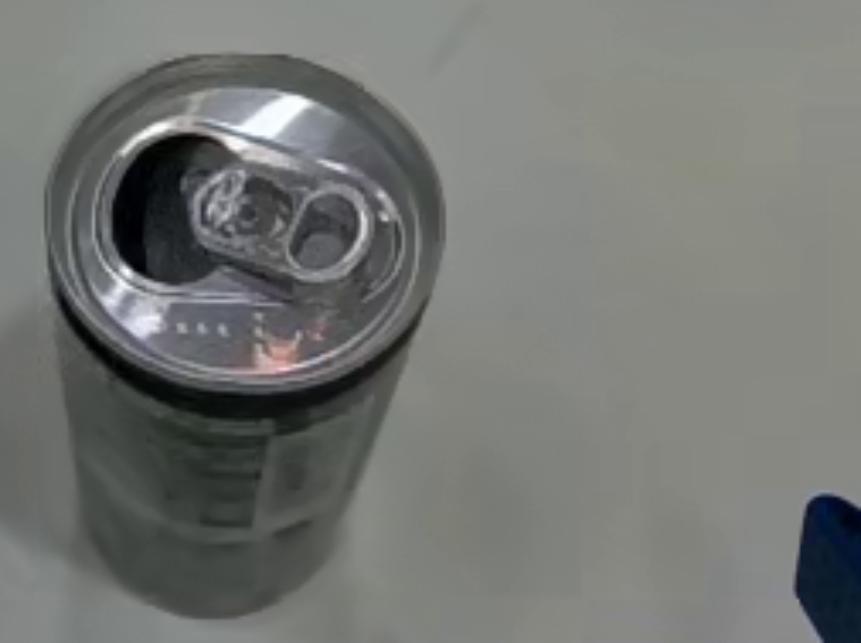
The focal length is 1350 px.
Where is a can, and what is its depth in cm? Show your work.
Position in the image: (239, 294)
Edges: (59, 335), (413, 335)
Apparent size = 413 - 59 = 354 px
Real size ~ 4.6 cm
Depth = focal length * real size / apparent size = 1350 * 4.6 / 354 = 17.5 cm
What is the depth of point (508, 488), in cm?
26.6
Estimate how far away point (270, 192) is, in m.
0.177
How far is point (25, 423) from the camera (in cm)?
26.2
